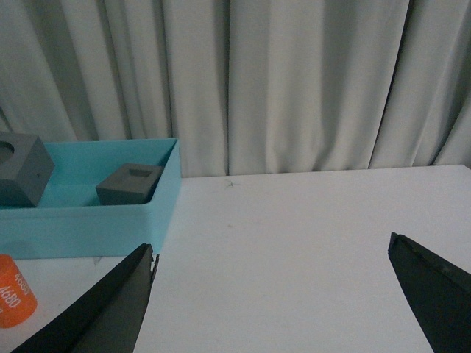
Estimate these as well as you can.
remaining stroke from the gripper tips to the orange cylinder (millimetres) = 152
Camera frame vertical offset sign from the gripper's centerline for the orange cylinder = down
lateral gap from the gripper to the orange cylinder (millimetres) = left: 271
